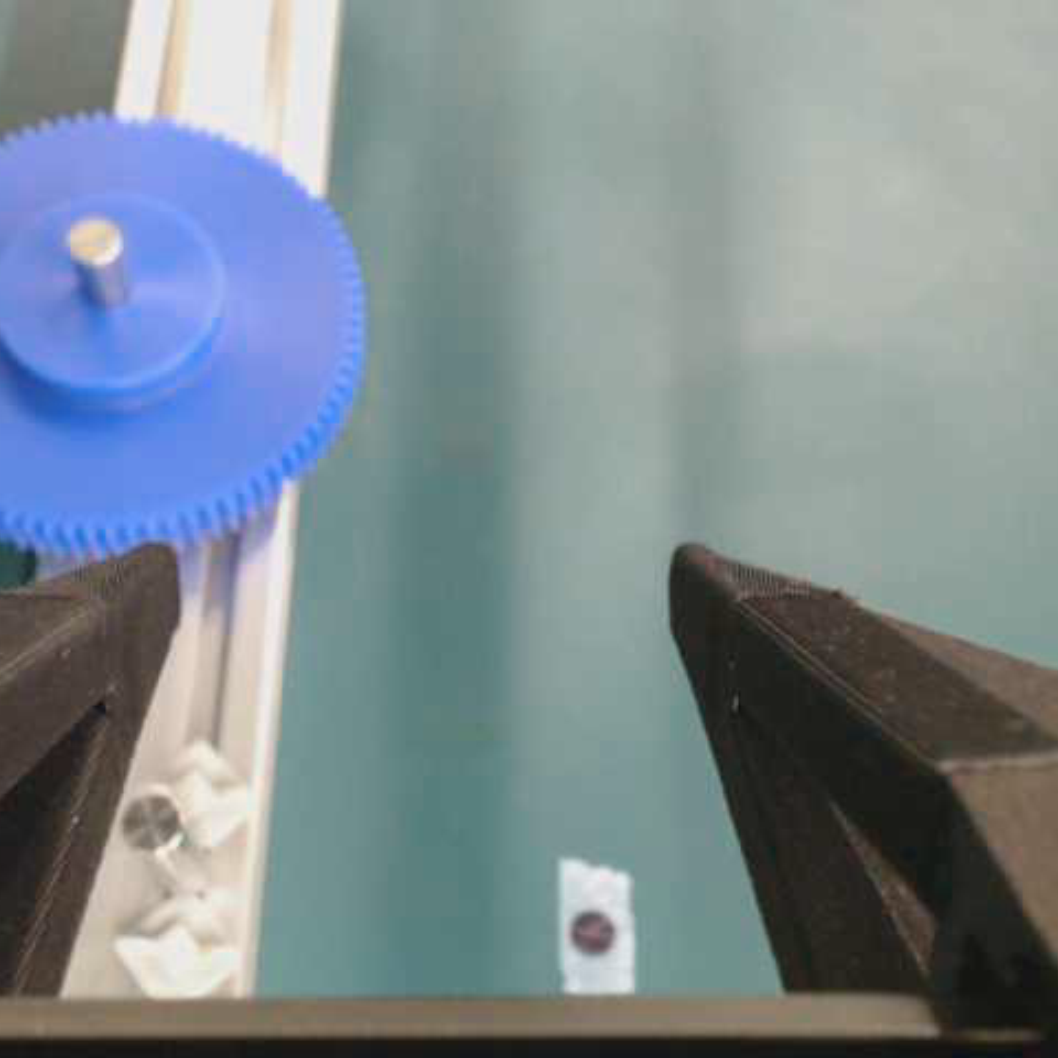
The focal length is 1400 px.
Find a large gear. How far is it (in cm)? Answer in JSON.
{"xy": [76, 424], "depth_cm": 32.7}
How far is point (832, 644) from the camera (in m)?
0.123
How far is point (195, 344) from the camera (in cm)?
32.7
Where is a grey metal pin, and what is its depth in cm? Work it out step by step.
Location: (93, 241)
Endpoints: (91, 216), (103, 305)
Size in pixels = sqrt((103 - 91)^2 + (305 - 216)^2) = 90 px
Physical size ≈ 2.0 cm
Distance from the camera = focal length * physical size / size in pixels = 1400 * 2.0 / 90 = 31.1 cm
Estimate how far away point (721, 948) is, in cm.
33.2
